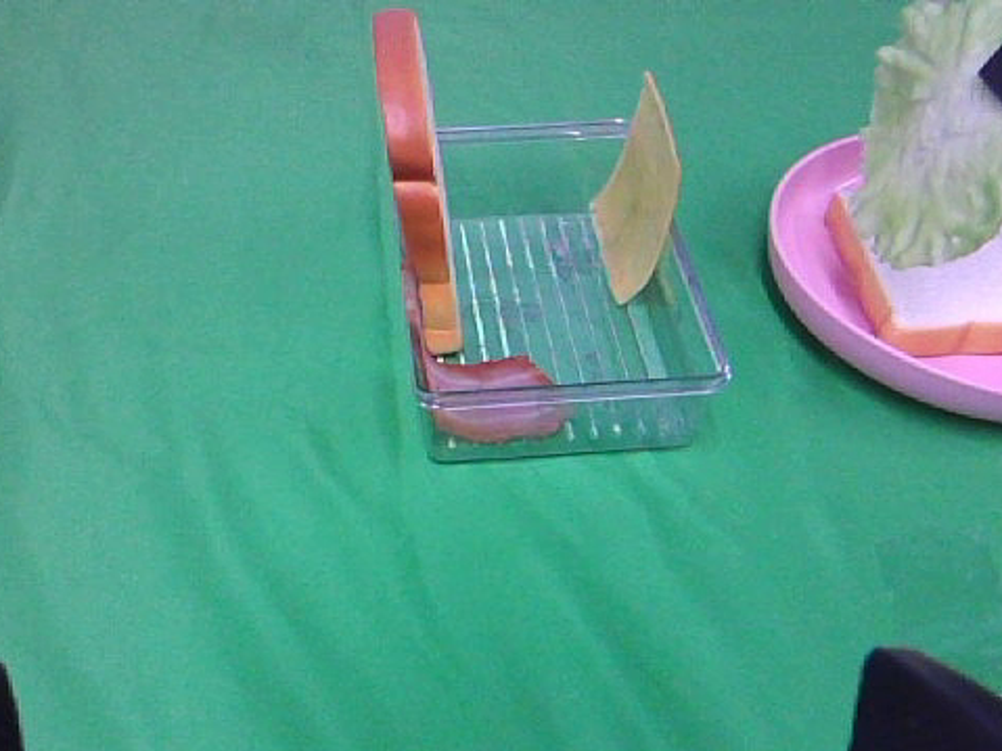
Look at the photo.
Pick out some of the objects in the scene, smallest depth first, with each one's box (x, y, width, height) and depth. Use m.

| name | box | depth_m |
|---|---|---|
| bread slice | [372, 8, 90, 346] | 0.419 |
| clear plastic basket | [408, 119, 322, 343] | 0.497 |
| yellow cheese slice | [590, 73, 92, 230] | 0.526 |

